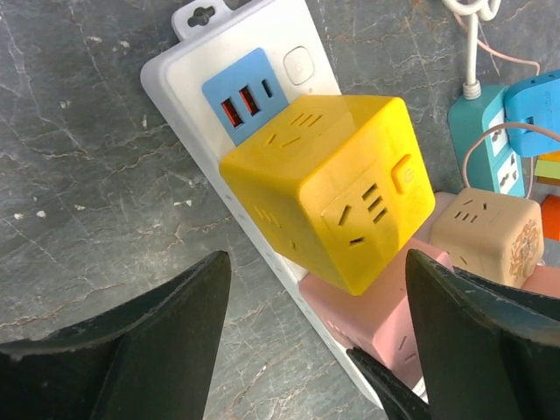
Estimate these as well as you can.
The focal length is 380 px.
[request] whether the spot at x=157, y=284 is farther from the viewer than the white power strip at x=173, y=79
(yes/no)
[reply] yes
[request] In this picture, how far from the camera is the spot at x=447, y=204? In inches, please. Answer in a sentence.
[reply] From the lens, the spot at x=447, y=204 is about 11.3 inches away.
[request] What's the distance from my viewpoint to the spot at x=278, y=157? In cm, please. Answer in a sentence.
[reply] From the lens, the spot at x=278, y=157 is about 14.1 centimeters away.
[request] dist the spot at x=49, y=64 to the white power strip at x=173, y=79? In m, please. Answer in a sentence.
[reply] The Euclidean distance from the spot at x=49, y=64 to the white power strip at x=173, y=79 measures 0.047 meters.
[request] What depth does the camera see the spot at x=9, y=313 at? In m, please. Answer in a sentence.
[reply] From the lens, the spot at x=9, y=313 is about 0.165 meters away.
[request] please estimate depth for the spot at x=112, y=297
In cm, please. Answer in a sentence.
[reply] Seen from the camera, the spot at x=112, y=297 lies at a depth of 18.7 centimeters.
